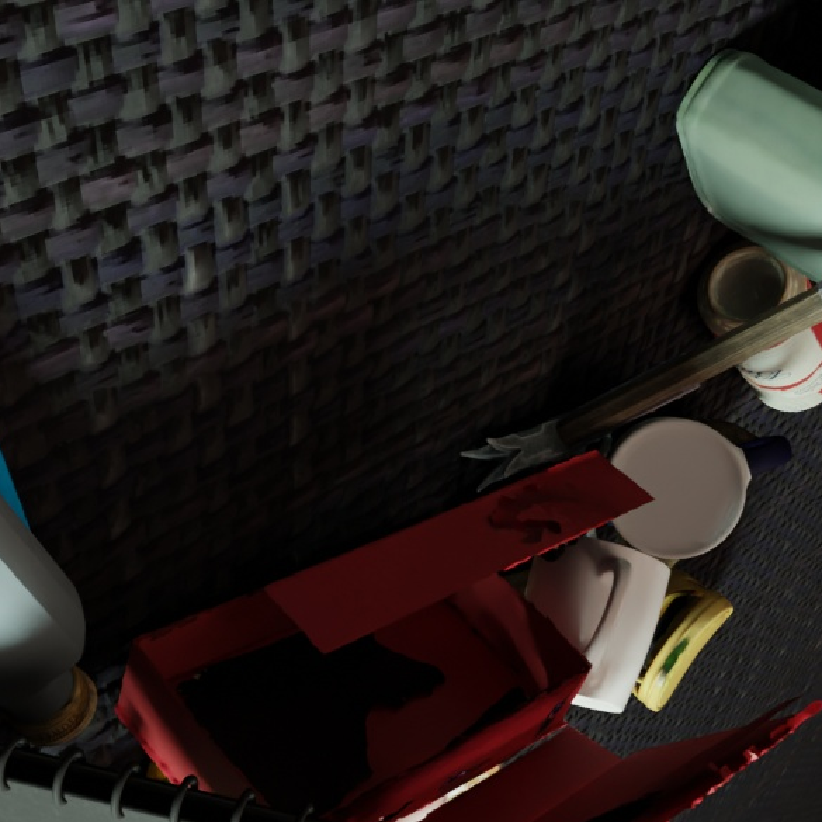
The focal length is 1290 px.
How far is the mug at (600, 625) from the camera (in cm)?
74.3
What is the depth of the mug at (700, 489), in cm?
75.7
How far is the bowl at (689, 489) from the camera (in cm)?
86.8
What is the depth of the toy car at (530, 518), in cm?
72.9
